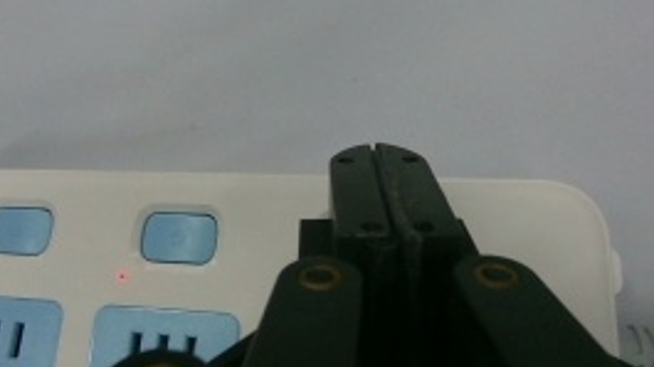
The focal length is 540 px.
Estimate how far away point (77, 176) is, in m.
0.13
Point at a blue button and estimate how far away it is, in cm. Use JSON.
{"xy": [178, 232], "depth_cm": 12.2}
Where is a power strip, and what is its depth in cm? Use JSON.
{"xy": [70, 269], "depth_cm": 12.4}
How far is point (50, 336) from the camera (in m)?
0.12
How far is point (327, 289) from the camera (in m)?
0.07
